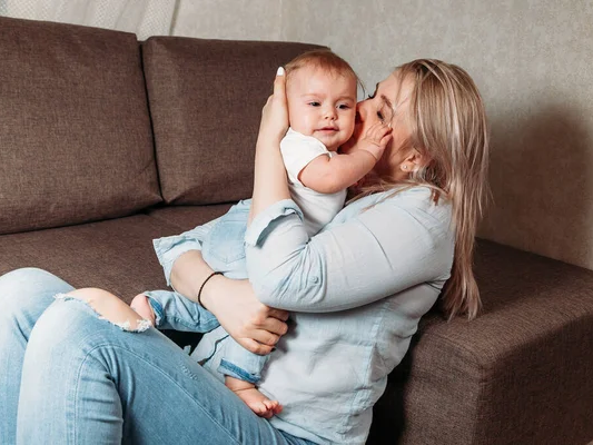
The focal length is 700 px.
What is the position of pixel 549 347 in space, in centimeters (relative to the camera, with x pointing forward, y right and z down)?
(141, 50, 25)

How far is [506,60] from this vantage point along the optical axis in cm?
204

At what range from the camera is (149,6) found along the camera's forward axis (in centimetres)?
246

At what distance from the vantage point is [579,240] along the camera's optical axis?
194 centimetres

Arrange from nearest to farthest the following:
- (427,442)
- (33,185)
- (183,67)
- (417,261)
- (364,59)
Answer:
(417,261) → (427,442) → (33,185) → (183,67) → (364,59)

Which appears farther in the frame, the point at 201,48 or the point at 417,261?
the point at 201,48

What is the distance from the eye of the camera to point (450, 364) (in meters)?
1.31

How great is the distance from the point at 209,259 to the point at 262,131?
0.27m

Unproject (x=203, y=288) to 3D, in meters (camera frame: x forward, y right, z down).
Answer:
(1.28, -0.17, 0.12)

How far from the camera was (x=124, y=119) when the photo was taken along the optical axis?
78.4 inches

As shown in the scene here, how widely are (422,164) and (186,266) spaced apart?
0.49 m

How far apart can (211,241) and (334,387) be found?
39cm

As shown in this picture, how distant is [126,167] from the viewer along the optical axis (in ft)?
6.49

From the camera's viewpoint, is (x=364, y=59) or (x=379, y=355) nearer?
(x=379, y=355)

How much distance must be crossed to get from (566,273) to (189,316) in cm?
100

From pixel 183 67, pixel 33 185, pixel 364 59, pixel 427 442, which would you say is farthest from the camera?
pixel 364 59

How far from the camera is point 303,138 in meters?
1.26

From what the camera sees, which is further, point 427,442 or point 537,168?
point 537,168

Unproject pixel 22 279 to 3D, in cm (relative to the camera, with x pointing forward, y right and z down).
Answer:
(122, -48, 10)

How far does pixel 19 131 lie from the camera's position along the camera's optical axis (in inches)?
70.4

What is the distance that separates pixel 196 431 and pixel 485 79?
147 centimetres

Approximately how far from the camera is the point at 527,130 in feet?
6.61

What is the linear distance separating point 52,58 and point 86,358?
116 centimetres
